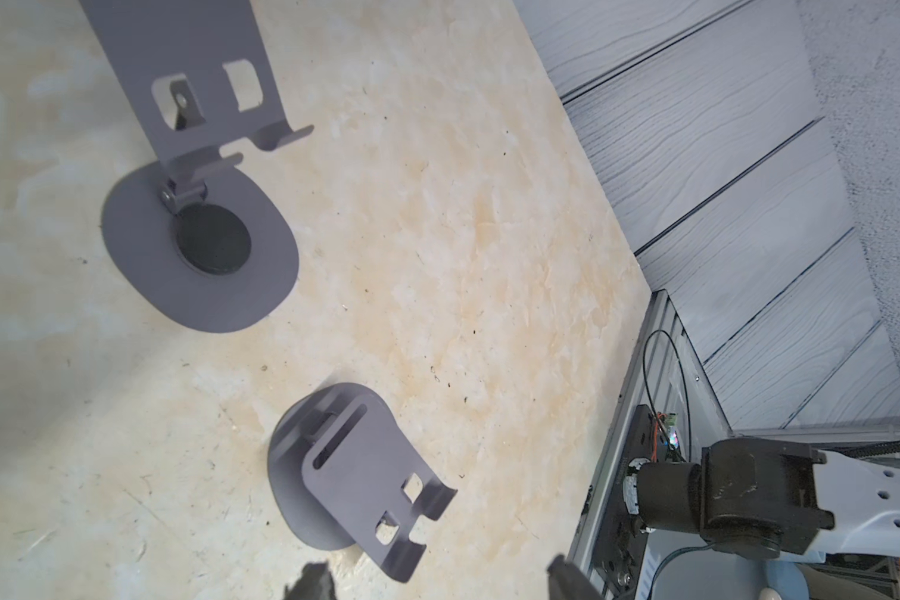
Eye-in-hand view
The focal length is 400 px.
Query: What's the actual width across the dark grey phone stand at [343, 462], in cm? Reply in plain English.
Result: To grasp the dark grey phone stand at [343, 462], the gripper must open about 10.5 centimetres.
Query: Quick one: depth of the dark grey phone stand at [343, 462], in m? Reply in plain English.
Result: From where the picture was taken, the dark grey phone stand at [343, 462] is about 0.212 metres away.
